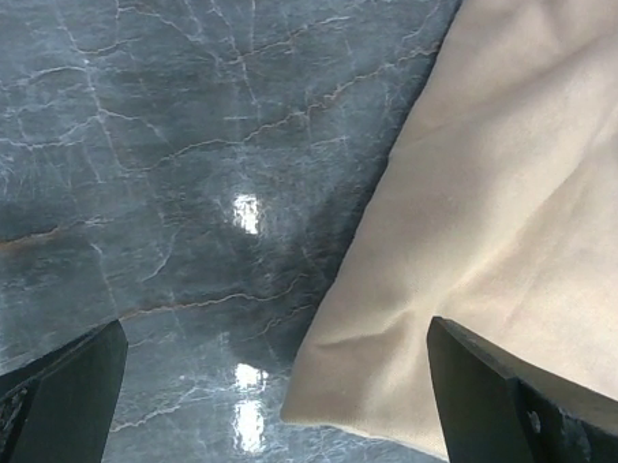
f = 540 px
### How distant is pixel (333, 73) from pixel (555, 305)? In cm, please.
11.0

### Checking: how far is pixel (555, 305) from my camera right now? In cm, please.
18.6

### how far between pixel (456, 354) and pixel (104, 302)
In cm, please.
10.6

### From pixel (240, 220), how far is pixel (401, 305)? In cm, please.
5.9

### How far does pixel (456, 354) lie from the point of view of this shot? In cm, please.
12.7

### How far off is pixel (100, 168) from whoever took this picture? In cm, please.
15.8

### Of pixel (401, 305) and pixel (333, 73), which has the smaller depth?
pixel (401, 305)

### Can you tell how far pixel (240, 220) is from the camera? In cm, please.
17.7

